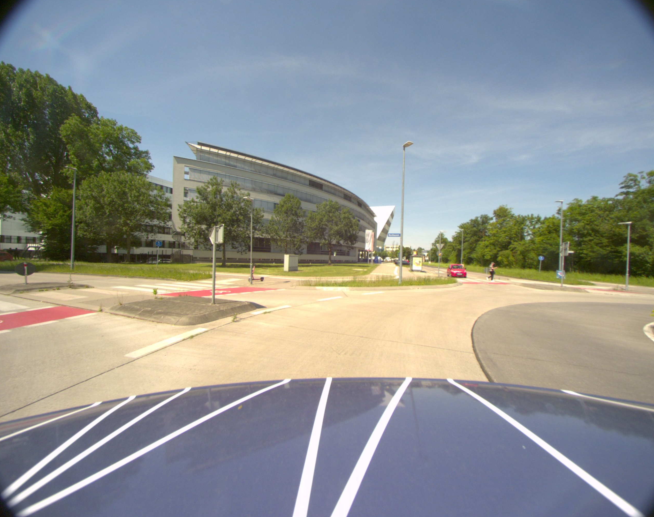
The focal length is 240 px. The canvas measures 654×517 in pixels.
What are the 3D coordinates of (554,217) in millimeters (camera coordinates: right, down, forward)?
(43648, -7840, 44712)

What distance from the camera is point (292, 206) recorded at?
34.4 metres

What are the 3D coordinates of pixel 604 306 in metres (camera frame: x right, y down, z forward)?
(12.03, 2.09, 10.05)

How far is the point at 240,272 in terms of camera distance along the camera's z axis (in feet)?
73.4

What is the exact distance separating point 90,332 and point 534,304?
14933 millimetres

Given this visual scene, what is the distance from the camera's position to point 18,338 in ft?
16.2

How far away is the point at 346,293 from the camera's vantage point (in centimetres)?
1241

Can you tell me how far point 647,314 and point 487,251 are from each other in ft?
208

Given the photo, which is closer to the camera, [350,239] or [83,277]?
[83,277]

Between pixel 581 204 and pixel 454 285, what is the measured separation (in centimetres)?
3790

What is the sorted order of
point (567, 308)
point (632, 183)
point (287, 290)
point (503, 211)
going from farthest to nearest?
1. point (503, 211)
2. point (632, 183)
3. point (287, 290)
4. point (567, 308)

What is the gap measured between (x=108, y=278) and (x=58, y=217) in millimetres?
27246

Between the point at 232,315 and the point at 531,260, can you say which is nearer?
the point at 232,315

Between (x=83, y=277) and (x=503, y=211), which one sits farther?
(x=503, y=211)

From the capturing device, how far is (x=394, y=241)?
14384 mm

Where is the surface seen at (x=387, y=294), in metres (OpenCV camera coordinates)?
(3.22, 1.92, 12.41)

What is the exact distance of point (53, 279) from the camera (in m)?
15.7

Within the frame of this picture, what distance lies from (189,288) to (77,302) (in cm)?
484

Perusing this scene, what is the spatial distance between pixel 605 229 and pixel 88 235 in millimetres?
63207

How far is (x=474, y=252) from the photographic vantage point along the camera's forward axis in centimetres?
7740

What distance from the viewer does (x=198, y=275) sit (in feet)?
57.4

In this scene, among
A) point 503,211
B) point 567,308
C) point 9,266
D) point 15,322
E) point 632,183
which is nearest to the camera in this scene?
point 15,322

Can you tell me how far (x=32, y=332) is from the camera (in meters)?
5.32
